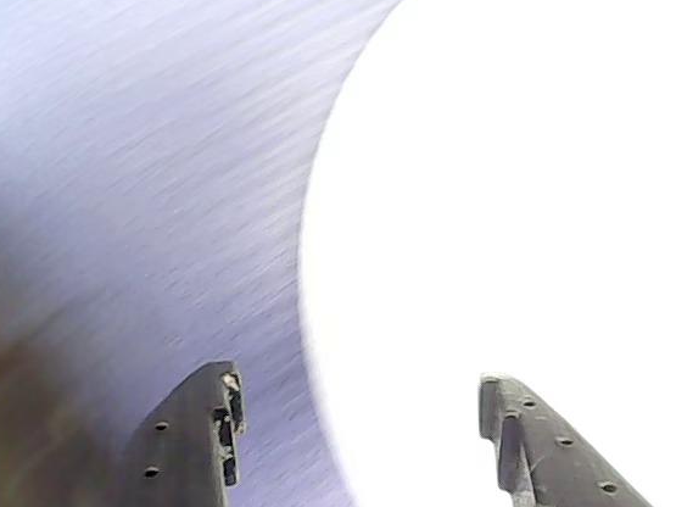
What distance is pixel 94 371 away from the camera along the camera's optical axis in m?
0.16

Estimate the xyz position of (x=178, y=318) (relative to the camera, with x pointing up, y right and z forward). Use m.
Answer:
(-0.017, -0.041, 0.167)

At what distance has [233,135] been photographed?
17.6 cm

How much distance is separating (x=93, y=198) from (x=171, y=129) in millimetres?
28

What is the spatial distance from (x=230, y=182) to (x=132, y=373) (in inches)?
2.24

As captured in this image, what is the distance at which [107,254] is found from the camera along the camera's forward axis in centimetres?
16.5

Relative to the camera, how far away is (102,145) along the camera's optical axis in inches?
6.64

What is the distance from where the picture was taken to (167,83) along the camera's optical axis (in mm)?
174

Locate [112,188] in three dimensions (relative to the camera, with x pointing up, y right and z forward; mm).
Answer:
(17, -60, 168)

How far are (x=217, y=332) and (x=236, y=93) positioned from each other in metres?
0.07

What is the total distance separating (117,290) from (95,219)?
0.77 inches

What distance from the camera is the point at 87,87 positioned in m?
0.17

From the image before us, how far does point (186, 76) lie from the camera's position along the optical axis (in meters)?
0.18

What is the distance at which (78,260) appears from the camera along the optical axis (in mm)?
164

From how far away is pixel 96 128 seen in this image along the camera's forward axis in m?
0.17

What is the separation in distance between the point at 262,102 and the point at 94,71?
0.166ft

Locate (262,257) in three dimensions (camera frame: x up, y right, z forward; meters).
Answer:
(-0.001, -0.020, 0.173)

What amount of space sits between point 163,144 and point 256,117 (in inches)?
1.05
